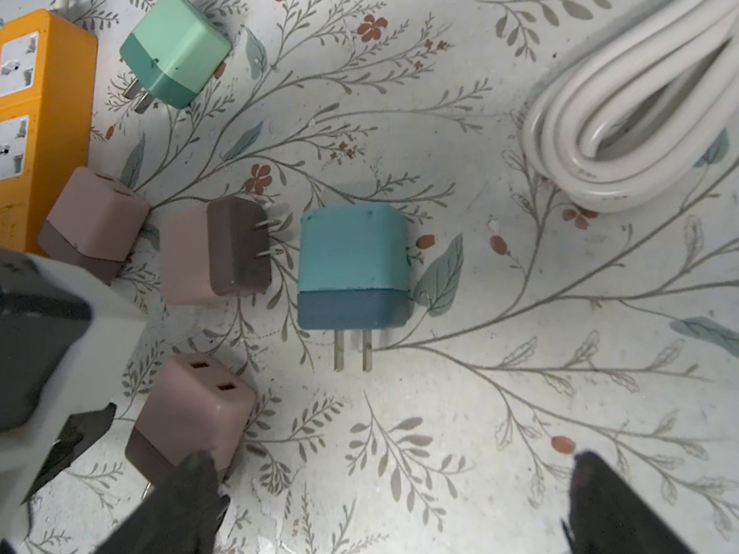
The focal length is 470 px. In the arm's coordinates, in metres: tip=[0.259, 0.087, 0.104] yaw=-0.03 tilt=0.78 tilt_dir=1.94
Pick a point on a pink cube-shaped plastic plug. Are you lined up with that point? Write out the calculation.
Pink cube-shaped plastic plug: pixel (202, 401)
Where the gripper would land if it went straight down: (487, 412)
Offset right in the image ~ -0.118 m
Offset up in the image ~ 0.000 m
Image right, in the arm's axes = (cos(yaw), sin(yaw)) = (cos(-0.03), sin(-0.03)) = (1.000, -0.030)
Image up, in the arm's axes = (-sin(yaw), cos(yaw)) = (0.030, 1.000)
Move = offset right * image right + offset up * image up = -0.118 * (1.000, -0.030) + 0.000 * (0.030, 1.000) = (-0.118, 0.004) m
Target = tip + move = (0.259, 0.087) + (-0.118, 0.004) = (0.141, 0.091) m
Length of the move = sqrt((-0.118)**2 + 0.004**2) = 0.118 m
Lined up (within 0.02 m)? 0.118 >= 0.02, so no
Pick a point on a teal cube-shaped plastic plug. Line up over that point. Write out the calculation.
Teal cube-shaped plastic plug: pixel (174, 49)
Where the gripper would land if it went straight down: (487, 412)
Offset right in the image ~ -0.149 m
Offset up in the image ~ 0.159 m
Image right, in the arm's axes = (cos(yaw), sin(yaw)) = (cos(-0.03), sin(-0.03)) = (1.000, -0.030)
Image up, in the arm's axes = (-sin(yaw), cos(yaw)) = (0.030, 1.000)
Move = offset right * image right + offset up * image up = -0.149 * (1.000, -0.030) + 0.159 * (0.030, 1.000) = (-0.144, 0.163) m
Target = tip + move = (0.259, 0.087) + (-0.144, 0.163) = (0.115, 0.250) m
Length of the move = sqrt((-0.144)**2 + 0.163**2) = 0.217 m
Lined up to begin with (within 0.02 m)? 0.217 >= 0.02, so no
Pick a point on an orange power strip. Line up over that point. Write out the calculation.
Orange power strip: pixel (38, 110)
Where the gripper would land if it went straight down: (487, 412)
Offset right in the image ~ -0.243 m
Offset up in the image ~ 0.142 m
Image right, in the arm's axes = (cos(yaw), sin(yaw)) = (cos(-0.03), sin(-0.03)) = (1.000, -0.030)
Image up, in the arm's axes = (-sin(yaw), cos(yaw)) = (0.030, 1.000)
Move = offset right * image right + offset up * image up = -0.243 * (1.000, -0.030) + 0.142 * (0.030, 1.000) = (-0.239, 0.149) m
Target = tip + move = (0.259, 0.087) + (-0.239, 0.149) = (0.020, 0.236) m
Length of the move = sqrt((-0.239)**2 + 0.149**2) = 0.282 m
Lined up to begin with (within 0.02 m)? 0.282 >= 0.02, so no
